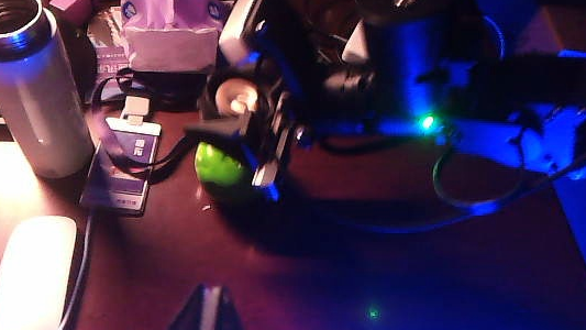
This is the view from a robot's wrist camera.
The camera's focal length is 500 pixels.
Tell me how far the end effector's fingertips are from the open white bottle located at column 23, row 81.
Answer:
About 35 cm from the open white bottle located at column 23, row 81.
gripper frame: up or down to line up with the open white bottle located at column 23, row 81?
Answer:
To aim directly at the open white bottle located at column 23, row 81, the end effector must shift, in its own frame, down.
